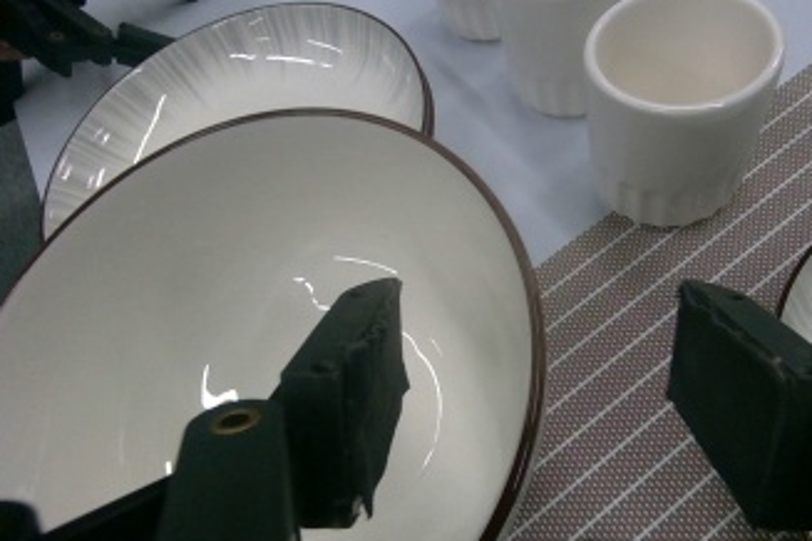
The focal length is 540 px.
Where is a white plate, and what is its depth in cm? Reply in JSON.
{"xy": [289, 55], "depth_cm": 28.3}
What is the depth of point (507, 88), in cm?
27.8
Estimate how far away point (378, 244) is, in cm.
14.9
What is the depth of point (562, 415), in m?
0.198
